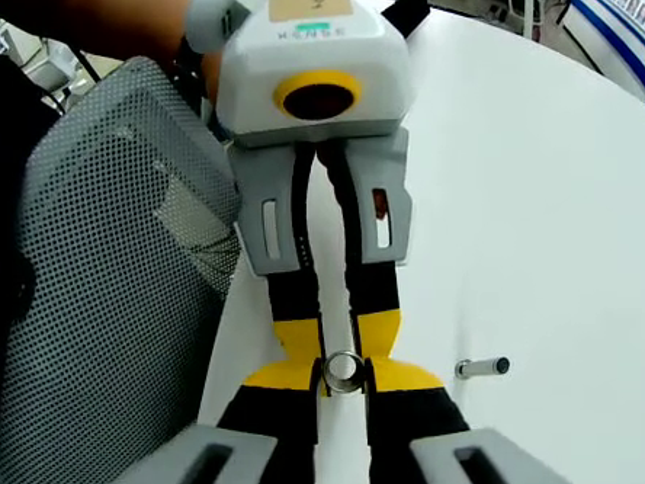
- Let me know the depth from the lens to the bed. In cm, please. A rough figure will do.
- There isn't a bed in this view.
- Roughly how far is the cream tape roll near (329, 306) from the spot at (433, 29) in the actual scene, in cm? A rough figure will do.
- The camera can't see the cream tape roll from here.
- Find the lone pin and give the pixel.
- (483, 366)
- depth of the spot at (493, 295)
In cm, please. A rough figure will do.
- 23 cm
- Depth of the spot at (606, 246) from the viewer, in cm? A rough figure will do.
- 24 cm
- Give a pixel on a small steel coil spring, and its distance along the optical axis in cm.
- I can't answer that: there isn't a small steel coil spring in the photo.
